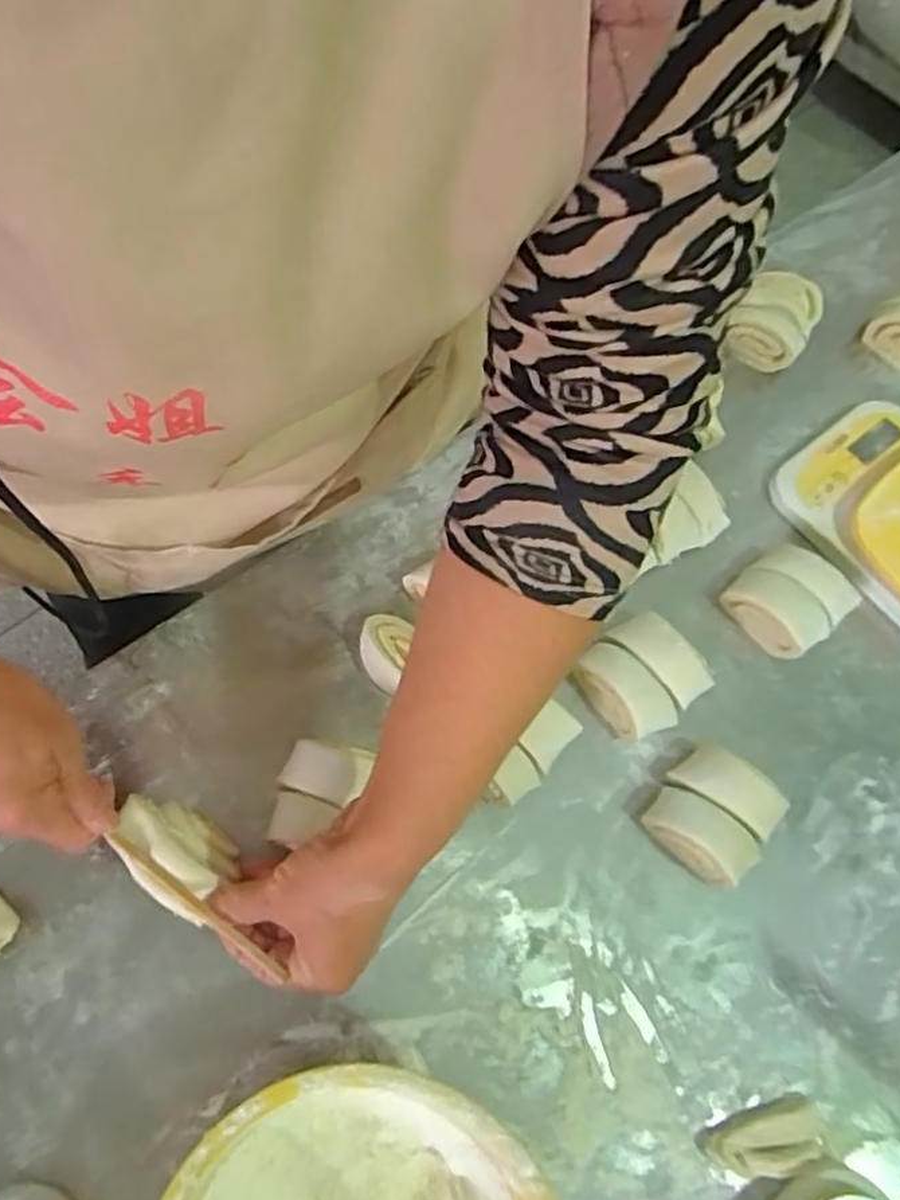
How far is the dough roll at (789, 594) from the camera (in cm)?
55.3
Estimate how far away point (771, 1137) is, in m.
0.430
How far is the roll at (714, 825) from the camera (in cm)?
50.2
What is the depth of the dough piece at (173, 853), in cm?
45.9
